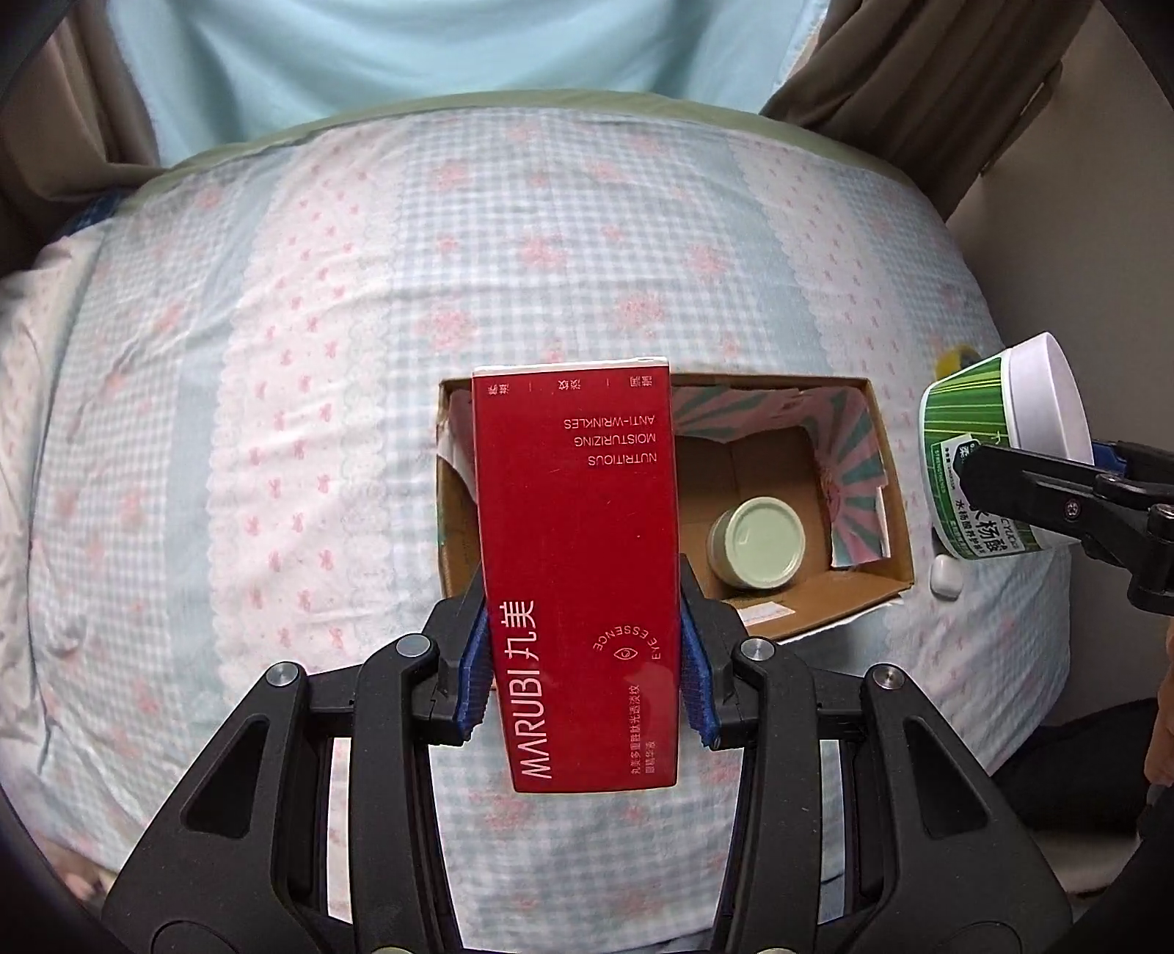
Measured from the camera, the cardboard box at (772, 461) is 36.9 centimeters away.
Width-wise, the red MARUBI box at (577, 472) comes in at 3.8 centimeters.
